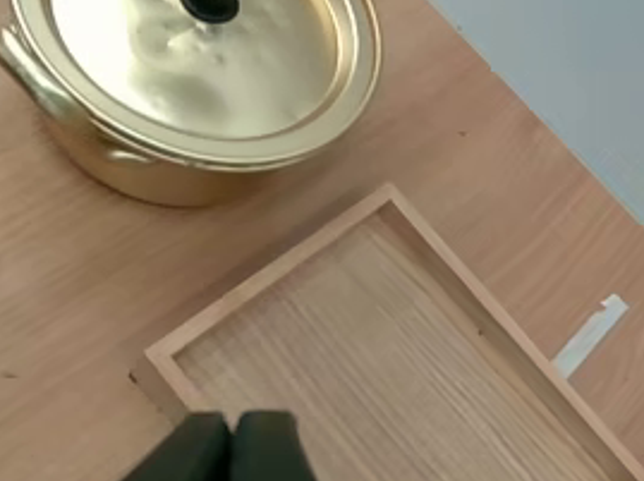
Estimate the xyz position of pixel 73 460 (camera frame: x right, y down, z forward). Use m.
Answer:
(-0.098, 0.086, 0.371)

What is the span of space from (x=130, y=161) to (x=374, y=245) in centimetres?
13.7

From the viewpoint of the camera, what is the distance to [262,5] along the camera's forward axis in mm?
421

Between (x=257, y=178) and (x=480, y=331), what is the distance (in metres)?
0.134

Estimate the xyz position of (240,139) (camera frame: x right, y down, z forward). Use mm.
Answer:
(-34, -42, 388)

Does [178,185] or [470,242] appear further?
[470,242]

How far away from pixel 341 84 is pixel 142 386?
0.159m

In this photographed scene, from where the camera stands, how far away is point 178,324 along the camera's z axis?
16.34 inches

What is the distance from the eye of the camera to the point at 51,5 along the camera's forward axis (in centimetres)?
38.6

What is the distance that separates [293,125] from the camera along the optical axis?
1.329 ft

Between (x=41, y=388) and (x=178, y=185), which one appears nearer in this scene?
(x=41, y=388)

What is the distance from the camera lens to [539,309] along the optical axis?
1.634ft

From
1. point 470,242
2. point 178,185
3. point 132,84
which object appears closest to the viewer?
point 132,84

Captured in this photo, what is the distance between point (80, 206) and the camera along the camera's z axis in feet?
1.394

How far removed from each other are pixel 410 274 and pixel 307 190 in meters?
0.068

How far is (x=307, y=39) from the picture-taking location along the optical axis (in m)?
0.429

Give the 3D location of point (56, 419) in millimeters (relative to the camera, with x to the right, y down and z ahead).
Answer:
(-106, 71, 376)

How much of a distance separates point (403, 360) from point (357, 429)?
0.044 m

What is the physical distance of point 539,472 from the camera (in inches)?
17.26

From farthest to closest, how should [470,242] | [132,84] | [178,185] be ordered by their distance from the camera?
[470,242] → [178,185] → [132,84]

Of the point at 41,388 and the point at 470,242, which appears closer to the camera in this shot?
the point at 41,388

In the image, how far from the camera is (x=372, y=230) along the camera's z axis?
1.538ft

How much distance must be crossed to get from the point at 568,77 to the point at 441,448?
0.242 metres
